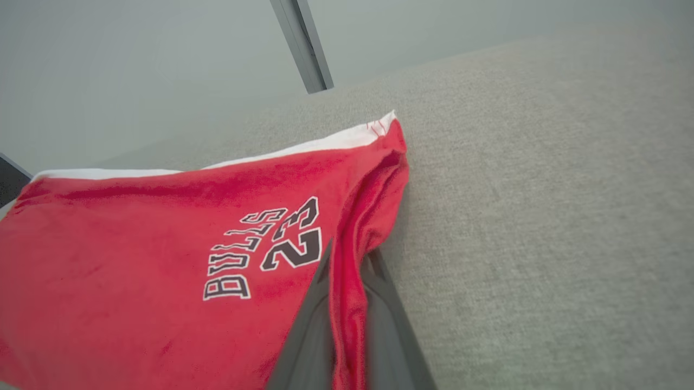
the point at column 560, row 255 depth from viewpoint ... 10 cm
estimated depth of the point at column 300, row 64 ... 58 cm
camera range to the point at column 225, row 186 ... 17 cm
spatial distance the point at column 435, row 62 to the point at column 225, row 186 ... 24 cm
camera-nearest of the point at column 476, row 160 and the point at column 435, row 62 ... the point at column 476, row 160
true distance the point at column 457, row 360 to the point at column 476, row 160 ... 11 cm
